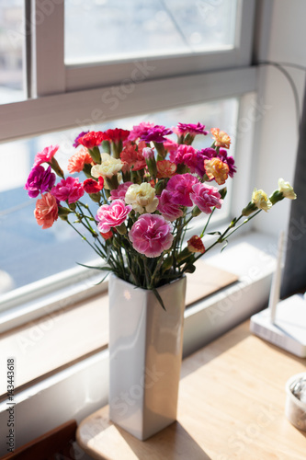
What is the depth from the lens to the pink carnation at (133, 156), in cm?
102.7
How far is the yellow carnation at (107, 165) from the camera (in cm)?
98.1
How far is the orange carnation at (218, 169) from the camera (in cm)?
98.5
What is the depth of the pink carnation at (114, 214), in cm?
92.5
